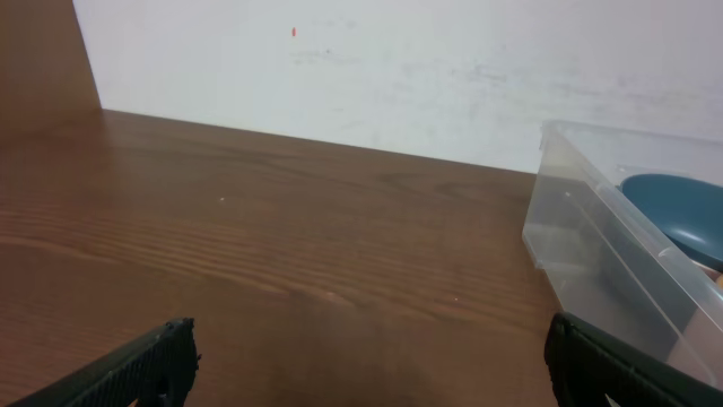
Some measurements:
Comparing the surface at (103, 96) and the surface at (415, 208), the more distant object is the surface at (103, 96).
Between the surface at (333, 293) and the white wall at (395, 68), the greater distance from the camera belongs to the white wall at (395, 68).
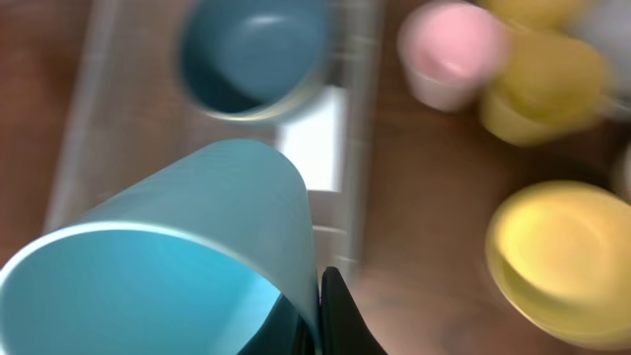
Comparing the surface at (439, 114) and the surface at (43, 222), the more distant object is the surface at (43, 222).
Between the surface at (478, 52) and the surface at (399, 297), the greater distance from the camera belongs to the surface at (399, 297).
